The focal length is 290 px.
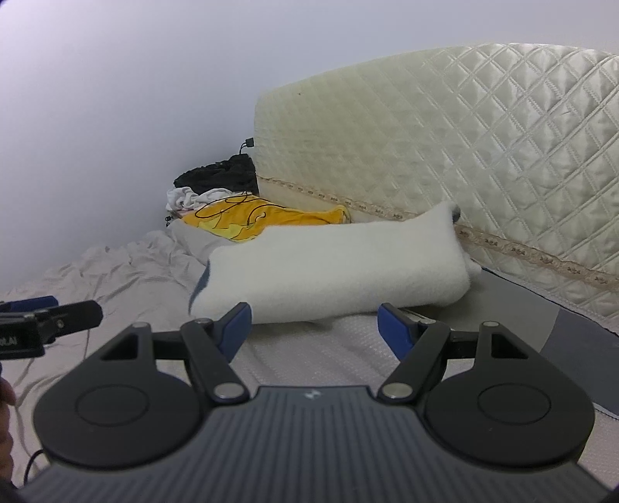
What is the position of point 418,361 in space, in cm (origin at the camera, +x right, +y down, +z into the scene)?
(2.8, 3.2, 7.0)

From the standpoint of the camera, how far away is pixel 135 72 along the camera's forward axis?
101.9 centimetres

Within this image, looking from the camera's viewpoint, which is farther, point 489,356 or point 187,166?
point 187,166

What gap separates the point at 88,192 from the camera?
1053 mm

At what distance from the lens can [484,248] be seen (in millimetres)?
413

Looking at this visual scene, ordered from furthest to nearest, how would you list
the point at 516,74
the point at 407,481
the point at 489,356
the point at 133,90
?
the point at 133,90
the point at 516,74
the point at 489,356
the point at 407,481

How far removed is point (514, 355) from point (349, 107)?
2.191 ft

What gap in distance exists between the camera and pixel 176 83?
116.2 centimetres

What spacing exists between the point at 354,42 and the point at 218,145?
88.0 centimetres

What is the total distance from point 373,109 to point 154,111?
1.132 meters

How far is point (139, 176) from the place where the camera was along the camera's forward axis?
119.4cm

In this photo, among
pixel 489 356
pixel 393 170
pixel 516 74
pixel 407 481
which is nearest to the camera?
pixel 407 481

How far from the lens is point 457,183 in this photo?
1.460 ft

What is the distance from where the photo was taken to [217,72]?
49.51 inches

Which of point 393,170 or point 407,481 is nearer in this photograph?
point 407,481

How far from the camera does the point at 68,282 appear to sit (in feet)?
2.124

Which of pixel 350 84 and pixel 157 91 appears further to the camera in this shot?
pixel 157 91

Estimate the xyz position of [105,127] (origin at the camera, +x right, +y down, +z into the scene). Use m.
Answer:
(-1.001, -0.551, 1.022)

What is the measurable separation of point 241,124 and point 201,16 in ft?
2.225

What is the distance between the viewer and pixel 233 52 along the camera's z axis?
4.127ft

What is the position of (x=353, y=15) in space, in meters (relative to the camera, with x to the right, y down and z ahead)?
(0.129, -0.788, 0.763)

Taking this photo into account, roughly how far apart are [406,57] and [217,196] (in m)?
0.994

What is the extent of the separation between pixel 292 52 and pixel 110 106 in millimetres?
895
